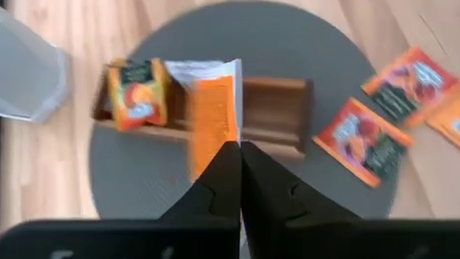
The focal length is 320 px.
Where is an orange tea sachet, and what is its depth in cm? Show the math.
Pixel: (362, 140)
Edge pixels: (344, 166), (381, 119)
Span in pixels = sqrt((381 - 344)^2 + (166 - 119)^2) = 60 px
Physical span ≈ 6.5 cm
Depth = focal length * physical span / span in pixels = 320 * 6.5 / 60 = 34.7 cm
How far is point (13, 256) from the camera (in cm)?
3.4
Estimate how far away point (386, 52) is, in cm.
36.5
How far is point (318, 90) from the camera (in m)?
0.371
